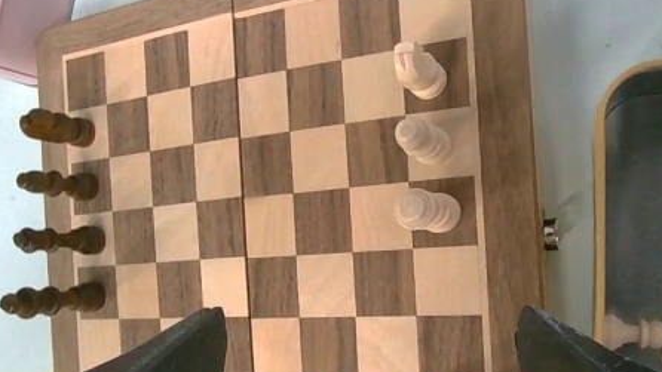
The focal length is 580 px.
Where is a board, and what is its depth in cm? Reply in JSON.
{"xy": [244, 101], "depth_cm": 29.1}
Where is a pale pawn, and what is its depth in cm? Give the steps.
Pixel: (422, 209)
Edges: (426, 230), (429, 191)
Size in pixels = sqrt((429 - 426)**2 + (230 - 191)**2) = 39 px
Physical size ~ 1.5 cm
Depth = focal length * physical size / size in pixels = 580 * 1.5 / 39 = 22.3 cm
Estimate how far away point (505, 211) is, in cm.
24.7
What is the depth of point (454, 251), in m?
0.26
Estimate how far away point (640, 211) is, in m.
0.25
